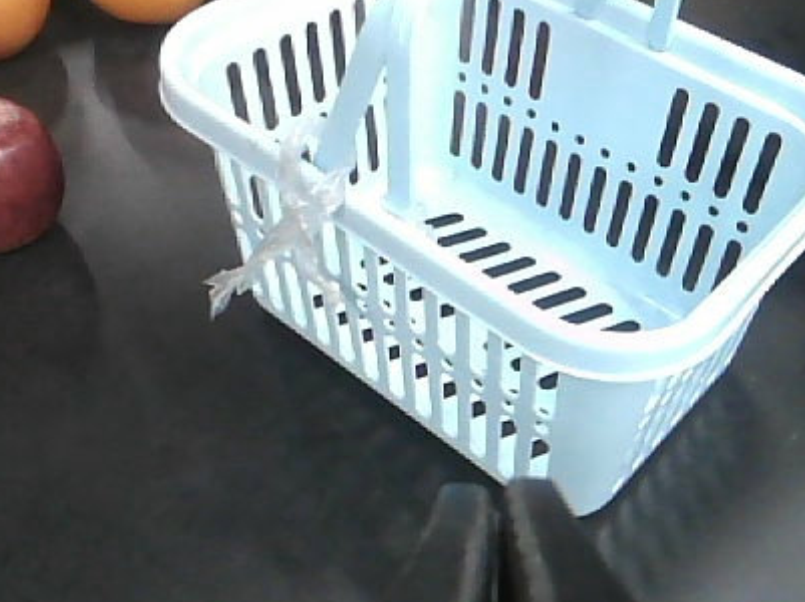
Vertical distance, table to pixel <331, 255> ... 9.1 centimeters.
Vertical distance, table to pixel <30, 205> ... 3.2 centimeters.
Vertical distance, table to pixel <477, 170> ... 2.1 centimeters.
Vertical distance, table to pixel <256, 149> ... 14.5 centimeters.
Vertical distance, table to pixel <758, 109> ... 13.4 centimeters.
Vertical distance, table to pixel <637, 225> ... 4.3 centimeters.
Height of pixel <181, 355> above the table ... 0.0 centimeters.
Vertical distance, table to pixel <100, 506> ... 0.0 centimeters.
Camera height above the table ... 38.5 centimeters.
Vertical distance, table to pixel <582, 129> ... 8.1 centimeters.
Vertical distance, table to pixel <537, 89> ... 8.2 centimeters.
